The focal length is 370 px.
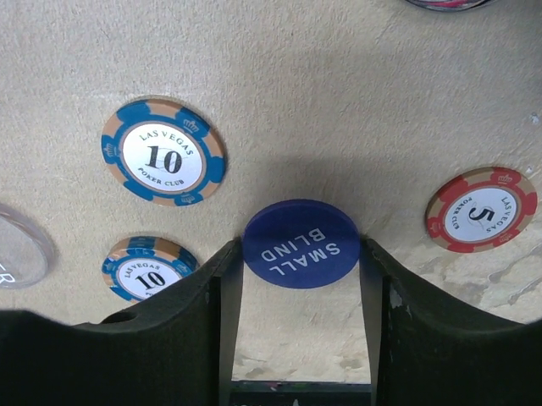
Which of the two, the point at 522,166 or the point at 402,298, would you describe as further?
the point at 522,166

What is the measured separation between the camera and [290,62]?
0.344 ft

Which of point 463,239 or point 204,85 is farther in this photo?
point 463,239

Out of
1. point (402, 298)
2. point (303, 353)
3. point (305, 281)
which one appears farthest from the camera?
point (303, 353)

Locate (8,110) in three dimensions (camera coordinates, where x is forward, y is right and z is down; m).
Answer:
(0.122, -0.081, -0.029)

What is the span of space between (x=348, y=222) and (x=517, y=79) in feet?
0.232

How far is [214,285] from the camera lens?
9.8 cm

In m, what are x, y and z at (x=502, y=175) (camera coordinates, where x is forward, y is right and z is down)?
(0.118, 0.079, -0.009)

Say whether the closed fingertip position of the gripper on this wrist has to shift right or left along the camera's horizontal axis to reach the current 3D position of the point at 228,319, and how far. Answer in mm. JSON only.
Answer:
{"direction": "left", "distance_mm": 25}

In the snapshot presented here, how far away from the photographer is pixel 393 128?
0.376ft

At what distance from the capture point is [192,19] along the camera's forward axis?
0.100m

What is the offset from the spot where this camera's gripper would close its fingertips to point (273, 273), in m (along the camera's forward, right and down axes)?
(0.006, -0.011, 0.012)

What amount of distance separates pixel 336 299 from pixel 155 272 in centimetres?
8.1

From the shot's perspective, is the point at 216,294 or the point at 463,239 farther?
the point at 463,239

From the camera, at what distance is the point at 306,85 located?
0.108 m

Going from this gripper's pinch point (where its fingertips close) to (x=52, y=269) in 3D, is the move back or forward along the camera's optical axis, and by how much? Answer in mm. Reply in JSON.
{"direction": "forward", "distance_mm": 21}

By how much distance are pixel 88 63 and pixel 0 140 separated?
4.6 cm

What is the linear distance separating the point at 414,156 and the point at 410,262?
0.053 metres

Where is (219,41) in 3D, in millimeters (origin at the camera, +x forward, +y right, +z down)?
(103, -14, -44)

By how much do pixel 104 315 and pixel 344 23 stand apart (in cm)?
17.3

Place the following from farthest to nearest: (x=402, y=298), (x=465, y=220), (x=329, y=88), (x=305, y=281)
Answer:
(x=305, y=281) → (x=465, y=220) → (x=329, y=88) → (x=402, y=298)

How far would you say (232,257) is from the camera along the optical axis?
12.2 cm

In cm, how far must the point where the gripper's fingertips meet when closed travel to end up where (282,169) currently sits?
3.7

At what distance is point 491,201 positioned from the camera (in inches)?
4.94

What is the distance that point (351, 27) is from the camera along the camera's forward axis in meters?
0.098

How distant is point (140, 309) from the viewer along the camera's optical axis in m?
0.082

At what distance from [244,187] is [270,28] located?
2.14 inches
